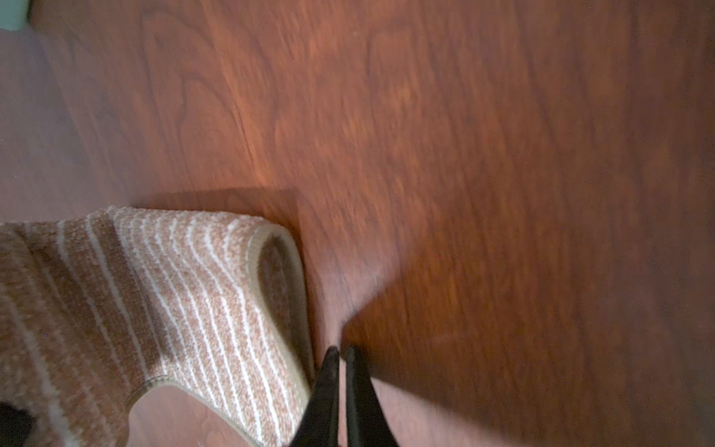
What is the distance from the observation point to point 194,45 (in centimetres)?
9.5

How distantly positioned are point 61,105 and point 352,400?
0.247 m

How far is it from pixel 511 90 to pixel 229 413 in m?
0.172

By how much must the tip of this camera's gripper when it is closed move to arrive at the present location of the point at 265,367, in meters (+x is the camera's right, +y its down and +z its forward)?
(-0.035, 0.007, 0.010)

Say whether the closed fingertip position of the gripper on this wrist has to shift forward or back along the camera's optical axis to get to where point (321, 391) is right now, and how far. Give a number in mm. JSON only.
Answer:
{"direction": "back", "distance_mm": 24}

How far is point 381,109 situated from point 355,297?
0.057 meters

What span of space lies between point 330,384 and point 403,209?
0.053 meters

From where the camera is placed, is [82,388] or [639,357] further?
[82,388]

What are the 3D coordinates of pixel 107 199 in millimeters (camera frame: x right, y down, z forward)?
(-166, -13, 173)

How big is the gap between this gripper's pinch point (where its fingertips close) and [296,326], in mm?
24

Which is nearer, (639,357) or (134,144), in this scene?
(639,357)

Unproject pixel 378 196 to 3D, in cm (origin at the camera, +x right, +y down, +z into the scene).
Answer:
(0.9, -0.7, 7.4)

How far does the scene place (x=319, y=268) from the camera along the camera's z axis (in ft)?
0.307

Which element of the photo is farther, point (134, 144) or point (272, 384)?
point (134, 144)

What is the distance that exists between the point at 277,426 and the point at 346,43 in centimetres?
14.3

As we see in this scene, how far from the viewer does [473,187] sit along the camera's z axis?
0.062 metres

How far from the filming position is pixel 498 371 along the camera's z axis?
7.1cm

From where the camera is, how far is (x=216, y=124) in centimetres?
10.0

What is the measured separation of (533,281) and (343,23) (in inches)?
3.06

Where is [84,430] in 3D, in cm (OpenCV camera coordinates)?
(-12.1, 9.1, 11.6)

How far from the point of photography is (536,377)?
66mm

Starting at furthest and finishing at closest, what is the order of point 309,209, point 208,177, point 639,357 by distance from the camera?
point 208,177 → point 309,209 → point 639,357

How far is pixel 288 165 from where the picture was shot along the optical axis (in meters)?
0.088

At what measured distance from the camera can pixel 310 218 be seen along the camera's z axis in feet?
0.293

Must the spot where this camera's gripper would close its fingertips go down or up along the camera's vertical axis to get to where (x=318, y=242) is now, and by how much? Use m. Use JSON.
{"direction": "up", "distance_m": 0.043}

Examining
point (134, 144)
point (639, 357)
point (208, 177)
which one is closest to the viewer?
point (639, 357)

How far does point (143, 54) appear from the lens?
0.364 feet
